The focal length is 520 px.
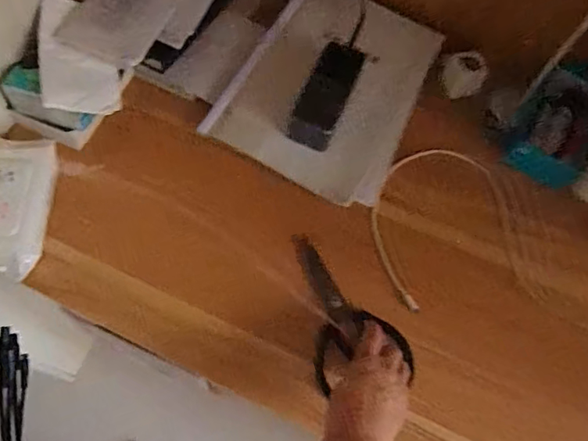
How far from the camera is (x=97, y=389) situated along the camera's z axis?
1277 mm

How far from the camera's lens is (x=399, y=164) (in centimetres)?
69.6

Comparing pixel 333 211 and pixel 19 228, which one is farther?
pixel 333 211

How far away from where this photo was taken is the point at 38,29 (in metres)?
0.627

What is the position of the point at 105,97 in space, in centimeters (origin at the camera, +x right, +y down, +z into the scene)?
(-23.4, -15.2, 63.3)

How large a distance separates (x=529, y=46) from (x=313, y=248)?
393 mm

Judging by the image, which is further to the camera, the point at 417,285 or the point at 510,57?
the point at 510,57

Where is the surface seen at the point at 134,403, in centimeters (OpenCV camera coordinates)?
(-40.0, 45.7, 128.3)

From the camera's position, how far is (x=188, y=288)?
62.0cm

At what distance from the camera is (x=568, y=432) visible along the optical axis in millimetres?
592

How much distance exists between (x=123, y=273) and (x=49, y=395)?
2.689 feet

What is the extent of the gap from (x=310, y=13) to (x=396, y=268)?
14.84 inches

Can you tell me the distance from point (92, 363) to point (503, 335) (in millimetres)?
1026

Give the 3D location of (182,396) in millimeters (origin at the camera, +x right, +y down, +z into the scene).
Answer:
(-281, 443, 1303)

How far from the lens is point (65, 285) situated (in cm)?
58.7

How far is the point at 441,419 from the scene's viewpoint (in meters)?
0.574

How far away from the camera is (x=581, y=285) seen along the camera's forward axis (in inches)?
25.55

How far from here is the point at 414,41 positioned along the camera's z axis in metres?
0.745

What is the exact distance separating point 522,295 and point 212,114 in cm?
44.5

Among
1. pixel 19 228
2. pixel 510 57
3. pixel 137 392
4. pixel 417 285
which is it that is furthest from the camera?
pixel 137 392

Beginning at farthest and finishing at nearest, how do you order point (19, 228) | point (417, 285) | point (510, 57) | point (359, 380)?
point (510, 57)
point (417, 285)
point (19, 228)
point (359, 380)

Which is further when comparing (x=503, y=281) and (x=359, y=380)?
(x=503, y=281)

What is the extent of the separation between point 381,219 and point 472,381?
0.700ft
